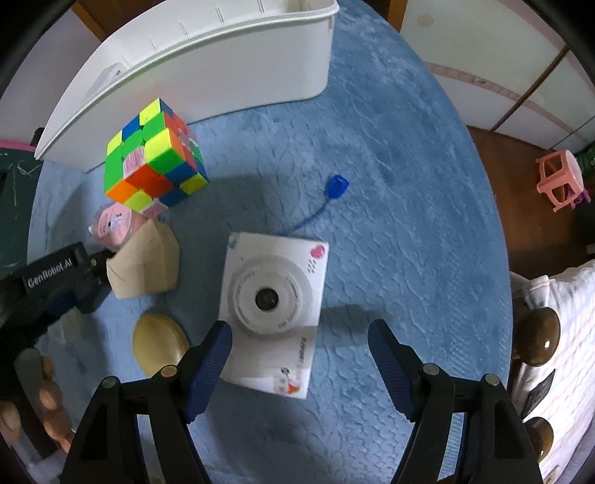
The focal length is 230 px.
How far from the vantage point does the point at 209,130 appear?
15.0 centimetres

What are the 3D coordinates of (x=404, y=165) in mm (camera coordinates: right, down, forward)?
(70, -66, 134)

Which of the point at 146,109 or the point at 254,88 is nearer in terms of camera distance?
the point at 146,109

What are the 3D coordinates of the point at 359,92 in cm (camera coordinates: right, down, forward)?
(4.7, -13.6, 14.2)

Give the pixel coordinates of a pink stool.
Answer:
[562, 179]

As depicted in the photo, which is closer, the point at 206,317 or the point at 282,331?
the point at 282,331

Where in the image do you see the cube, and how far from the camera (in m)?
(153, 156), 0.095 m

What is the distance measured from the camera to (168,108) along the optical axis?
10.7cm

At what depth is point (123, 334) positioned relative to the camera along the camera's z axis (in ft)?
0.465

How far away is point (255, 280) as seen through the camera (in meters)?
0.113

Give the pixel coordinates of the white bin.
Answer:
(205, 67)

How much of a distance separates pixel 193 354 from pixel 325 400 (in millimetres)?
90

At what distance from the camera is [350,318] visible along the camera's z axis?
0.129m

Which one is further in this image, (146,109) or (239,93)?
(239,93)

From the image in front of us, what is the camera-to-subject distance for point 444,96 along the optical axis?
136 mm

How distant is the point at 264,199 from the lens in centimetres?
14.0

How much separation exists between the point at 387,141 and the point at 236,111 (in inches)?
4.68

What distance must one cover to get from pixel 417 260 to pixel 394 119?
0.106 m

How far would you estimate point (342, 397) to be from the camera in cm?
12.5

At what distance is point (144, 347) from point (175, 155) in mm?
126
